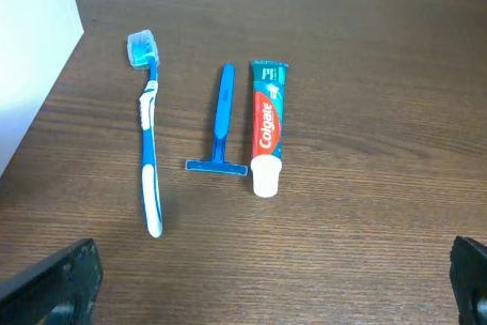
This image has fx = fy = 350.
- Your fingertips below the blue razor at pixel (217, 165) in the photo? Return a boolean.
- True.
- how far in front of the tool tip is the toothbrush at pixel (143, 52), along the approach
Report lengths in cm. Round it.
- Around 23 centimetres.
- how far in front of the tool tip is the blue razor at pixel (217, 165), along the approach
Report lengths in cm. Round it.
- Around 15 centimetres.
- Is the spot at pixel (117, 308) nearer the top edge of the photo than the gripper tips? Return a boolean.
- False.
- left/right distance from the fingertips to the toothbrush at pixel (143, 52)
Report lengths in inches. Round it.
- 4 inches to the left.
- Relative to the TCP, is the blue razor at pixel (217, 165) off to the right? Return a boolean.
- False
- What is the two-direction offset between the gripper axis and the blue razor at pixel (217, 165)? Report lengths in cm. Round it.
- 4 centimetres to the left; 6 centimetres down.
